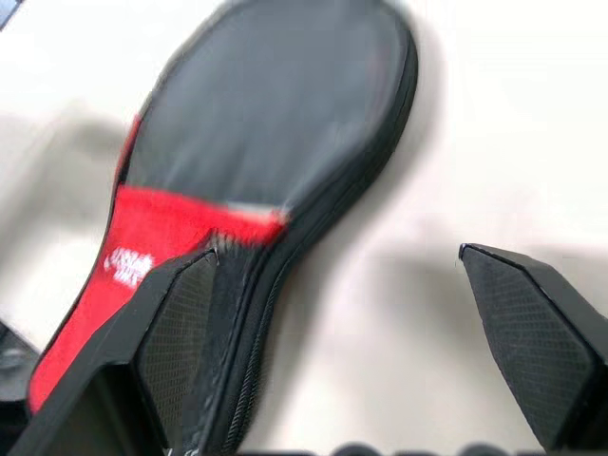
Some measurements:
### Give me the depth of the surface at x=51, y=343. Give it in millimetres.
197 millimetres

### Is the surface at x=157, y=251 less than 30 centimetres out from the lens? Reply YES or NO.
YES

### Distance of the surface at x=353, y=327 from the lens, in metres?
0.141 metres

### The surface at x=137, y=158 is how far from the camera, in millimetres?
221 millimetres

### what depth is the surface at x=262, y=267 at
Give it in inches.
5.5 inches

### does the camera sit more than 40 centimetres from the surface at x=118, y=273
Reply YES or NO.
NO

